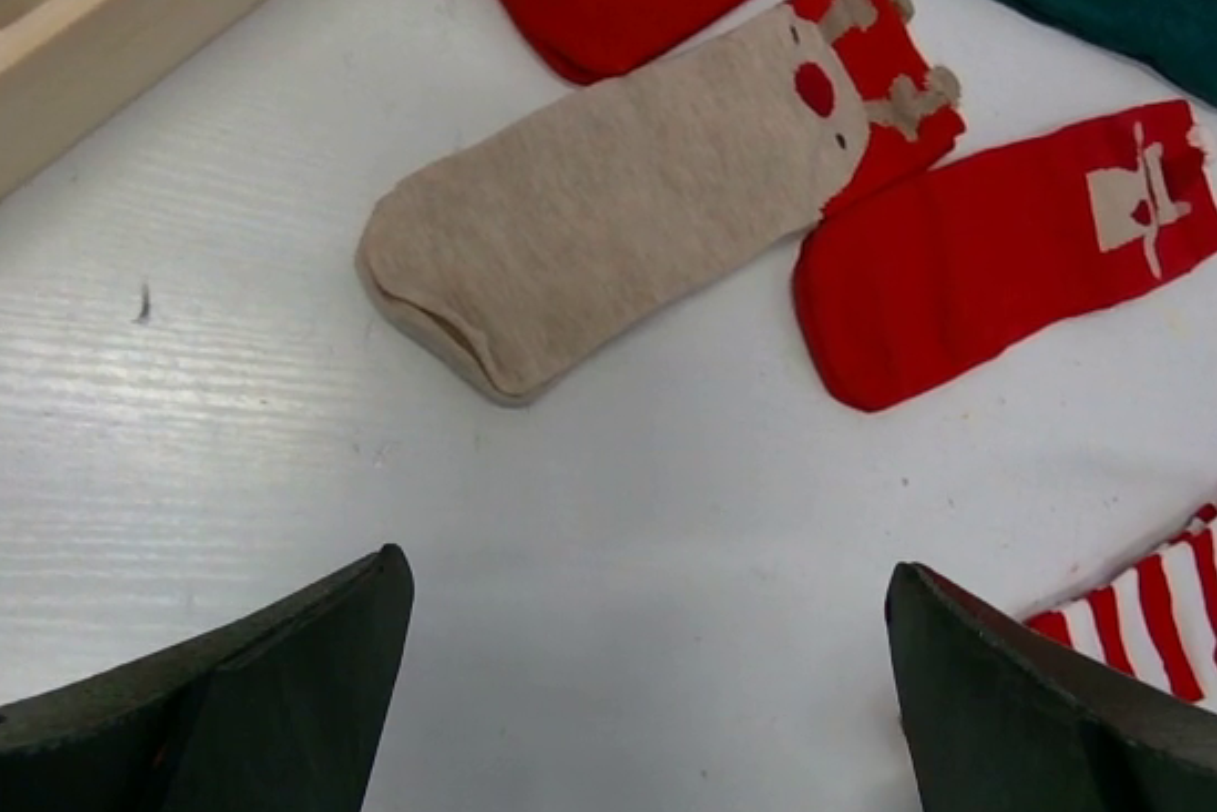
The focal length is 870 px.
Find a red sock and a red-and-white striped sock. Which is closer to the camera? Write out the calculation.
Red sock: pixel (998, 245), depth ≈ 36.2 cm
Red-and-white striped sock: pixel (1209, 600), depth ≈ 41.4 cm
Compare the depths: 36.2 < 41.4
Closer: red sock
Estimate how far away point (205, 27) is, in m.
0.250
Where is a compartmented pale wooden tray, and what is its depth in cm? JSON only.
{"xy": [87, 18], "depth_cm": 20.4}
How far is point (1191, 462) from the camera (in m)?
0.431
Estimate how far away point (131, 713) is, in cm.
7.9
